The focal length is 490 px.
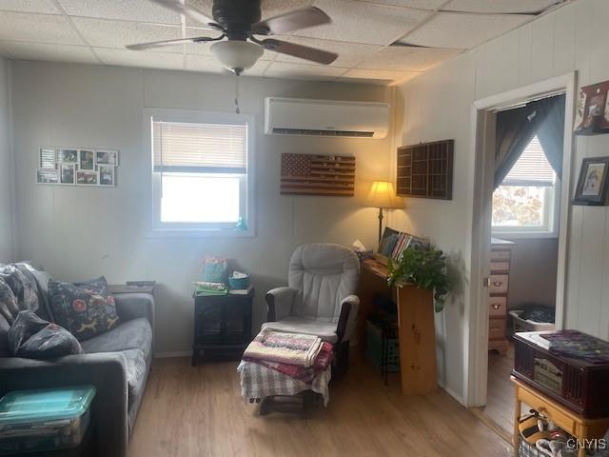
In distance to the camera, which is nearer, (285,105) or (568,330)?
(568,330)

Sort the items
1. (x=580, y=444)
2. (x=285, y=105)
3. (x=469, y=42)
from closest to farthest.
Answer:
(x=580, y=444) → (x=469, y=42) → (x=285, y=105)

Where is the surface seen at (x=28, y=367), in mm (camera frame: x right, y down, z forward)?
(-1357, 685, 2402)

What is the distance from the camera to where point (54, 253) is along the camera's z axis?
400cm

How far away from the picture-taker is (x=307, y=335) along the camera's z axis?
3510 mm

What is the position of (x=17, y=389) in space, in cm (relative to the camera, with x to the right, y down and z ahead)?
(-140, 79, 239)

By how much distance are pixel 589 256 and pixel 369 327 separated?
220 cm

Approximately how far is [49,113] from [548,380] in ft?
12.8

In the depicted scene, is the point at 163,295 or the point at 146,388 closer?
the point at 146,388

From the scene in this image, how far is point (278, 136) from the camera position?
14.3 feet

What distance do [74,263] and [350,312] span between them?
2302 millimetres

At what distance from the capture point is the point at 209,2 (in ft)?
8.17

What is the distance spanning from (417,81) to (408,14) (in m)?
1.54

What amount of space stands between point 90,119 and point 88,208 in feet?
2.37

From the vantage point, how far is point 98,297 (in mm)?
3488

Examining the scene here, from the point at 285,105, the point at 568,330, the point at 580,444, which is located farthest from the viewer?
the point at 285,105

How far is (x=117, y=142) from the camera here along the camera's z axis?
405 centimetres

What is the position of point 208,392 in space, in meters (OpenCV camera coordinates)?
(-0.69, 1.19, 3.55)

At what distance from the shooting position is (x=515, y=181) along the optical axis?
4930mm

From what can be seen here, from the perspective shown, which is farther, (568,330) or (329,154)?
(329,154)

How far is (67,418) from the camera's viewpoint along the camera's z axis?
7.06ft

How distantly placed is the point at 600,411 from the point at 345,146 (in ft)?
9.92

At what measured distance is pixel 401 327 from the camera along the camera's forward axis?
354 centimetres
